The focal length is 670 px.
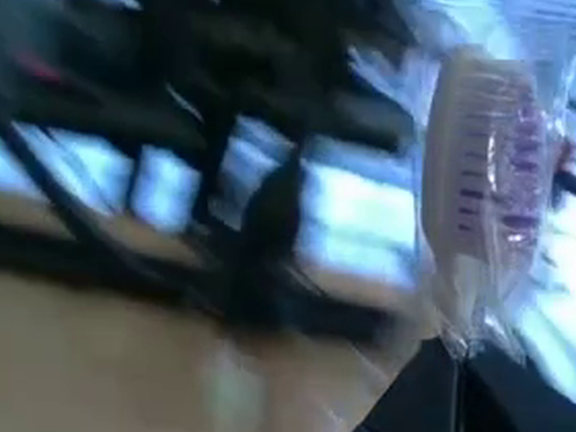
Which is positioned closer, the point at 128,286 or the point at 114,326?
the point at 114,326

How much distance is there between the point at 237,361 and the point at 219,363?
0.020 meters

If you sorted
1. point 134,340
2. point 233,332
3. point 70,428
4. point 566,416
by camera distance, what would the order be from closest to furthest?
point 566,416 → point 70,428 → point 134,340 → point 233,332

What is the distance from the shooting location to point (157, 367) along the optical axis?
0.616 meters

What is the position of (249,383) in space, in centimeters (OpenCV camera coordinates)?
(-3.4, 15.7, 63.2)

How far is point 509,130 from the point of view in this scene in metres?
0.108

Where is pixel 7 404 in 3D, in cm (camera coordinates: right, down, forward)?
(-20.5, 14.1, 52.9)

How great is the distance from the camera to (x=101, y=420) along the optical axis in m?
0.542

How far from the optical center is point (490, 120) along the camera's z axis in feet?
0.355

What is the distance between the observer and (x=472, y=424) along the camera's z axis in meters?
0.084

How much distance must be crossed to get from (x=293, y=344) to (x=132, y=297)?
169mm

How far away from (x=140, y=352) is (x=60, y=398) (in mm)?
91

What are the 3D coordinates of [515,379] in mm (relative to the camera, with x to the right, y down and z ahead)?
(30, 21, 83)

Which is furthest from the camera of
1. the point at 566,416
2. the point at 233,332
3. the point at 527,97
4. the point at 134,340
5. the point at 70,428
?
the point at 233,332

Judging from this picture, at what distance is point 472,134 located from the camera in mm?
109

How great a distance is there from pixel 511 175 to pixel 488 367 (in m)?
0.035

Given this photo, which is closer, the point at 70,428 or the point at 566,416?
the point at 566,416

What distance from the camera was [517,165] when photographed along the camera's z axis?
0.108 m

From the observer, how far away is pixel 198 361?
641mm

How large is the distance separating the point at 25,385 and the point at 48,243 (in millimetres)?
191

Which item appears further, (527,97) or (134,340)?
(134,340)

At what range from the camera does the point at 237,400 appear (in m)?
0.609

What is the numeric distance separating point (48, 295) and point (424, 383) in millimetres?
630
